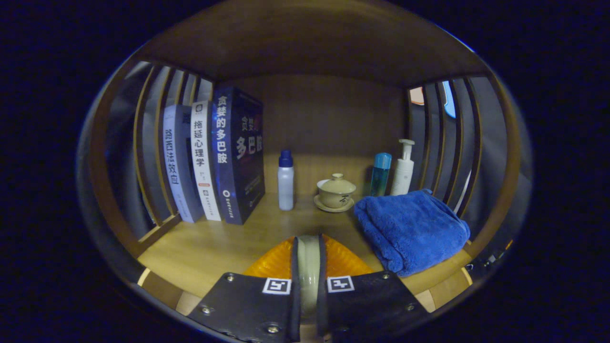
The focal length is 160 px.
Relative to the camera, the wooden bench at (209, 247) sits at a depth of 19.2 cm.
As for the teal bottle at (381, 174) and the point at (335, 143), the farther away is the point at (335, 143).
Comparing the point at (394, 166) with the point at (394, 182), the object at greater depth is the point at (394, 166).
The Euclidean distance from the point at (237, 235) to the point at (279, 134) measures 29.2 cm.
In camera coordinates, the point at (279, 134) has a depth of 38.6 cm.
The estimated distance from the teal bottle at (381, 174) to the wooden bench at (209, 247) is 38.0 cm.
